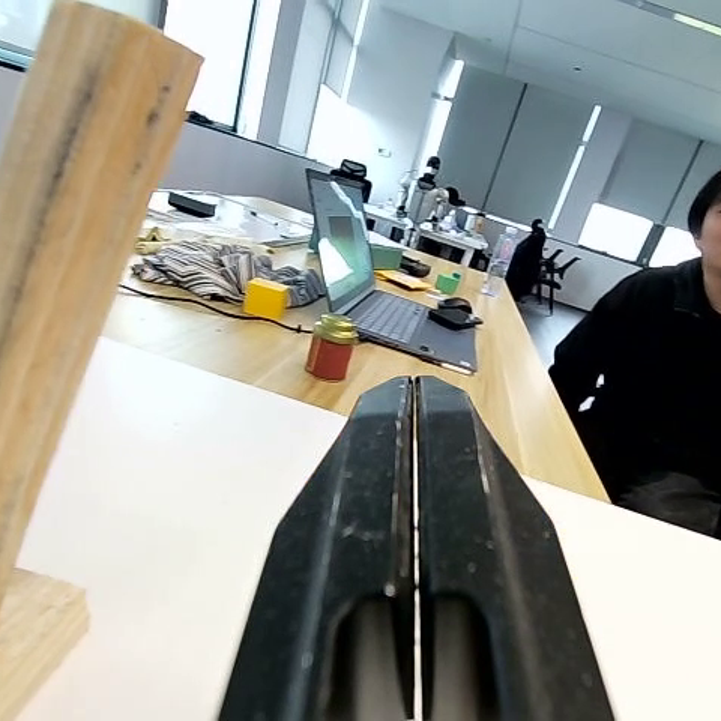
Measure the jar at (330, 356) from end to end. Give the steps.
True size ~ 7.8 cm
Edges: (326, 379), (338, 316)
Apparent size = sqrt((338 - 326)**2 + (379 - 316)**2) = 64 px
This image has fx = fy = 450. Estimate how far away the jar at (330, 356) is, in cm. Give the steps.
Depth = focal length * true size / apparent size = 450 * 7.8 / 64 = 54.8 cm
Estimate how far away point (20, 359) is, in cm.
12.0
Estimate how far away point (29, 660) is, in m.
0.175
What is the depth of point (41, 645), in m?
0.181
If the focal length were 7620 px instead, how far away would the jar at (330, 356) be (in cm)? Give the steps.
Depth = focal length * true size / apparent size = 7620 * 7.8 / 64 = 928.7 cm
